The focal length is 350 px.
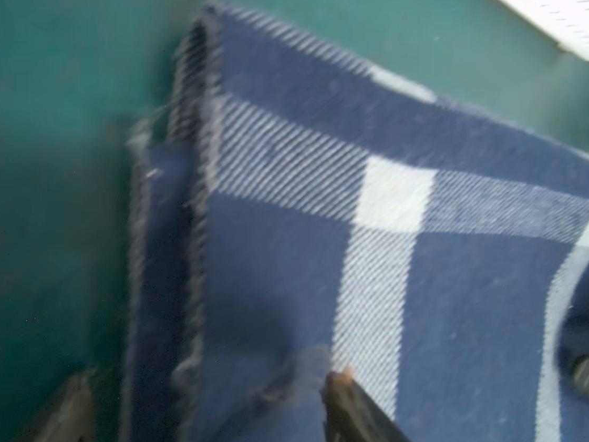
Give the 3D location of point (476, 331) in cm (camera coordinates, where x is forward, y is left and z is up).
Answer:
(17.4, -7.3, -4.3)

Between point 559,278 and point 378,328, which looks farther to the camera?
point 559,278

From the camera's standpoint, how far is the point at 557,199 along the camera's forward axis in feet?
0.639

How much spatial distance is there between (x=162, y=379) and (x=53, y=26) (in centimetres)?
8.9

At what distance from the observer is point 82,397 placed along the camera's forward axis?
0.262 ft

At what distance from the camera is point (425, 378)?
0.156m

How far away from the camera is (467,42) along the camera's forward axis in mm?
186

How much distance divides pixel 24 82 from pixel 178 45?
0.042 metres

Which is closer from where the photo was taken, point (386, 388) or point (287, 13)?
point (287, 13)

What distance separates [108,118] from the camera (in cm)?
8.2

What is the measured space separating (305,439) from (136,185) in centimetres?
8.9

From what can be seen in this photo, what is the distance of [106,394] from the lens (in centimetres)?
8.9

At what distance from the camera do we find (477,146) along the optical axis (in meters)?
0.149

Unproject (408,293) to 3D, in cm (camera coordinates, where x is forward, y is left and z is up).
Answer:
(14.4, -3.9, -2.4)

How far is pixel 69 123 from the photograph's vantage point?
7.6 cm

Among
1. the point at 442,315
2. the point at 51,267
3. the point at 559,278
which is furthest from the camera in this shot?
the point at 559,278

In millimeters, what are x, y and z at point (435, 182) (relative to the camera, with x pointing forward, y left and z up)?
(140, -47, 14)

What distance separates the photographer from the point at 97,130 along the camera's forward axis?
0.265 feet

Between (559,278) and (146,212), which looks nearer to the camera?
(146,212)

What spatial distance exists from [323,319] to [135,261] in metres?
0.062

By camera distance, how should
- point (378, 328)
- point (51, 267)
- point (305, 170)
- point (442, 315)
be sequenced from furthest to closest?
1. point (442, 315)
2. point (378, 328)
3. point (305, 170)
4. point (51, 267)

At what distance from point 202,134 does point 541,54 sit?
231 mm

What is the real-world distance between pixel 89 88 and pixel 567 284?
0.821 ft
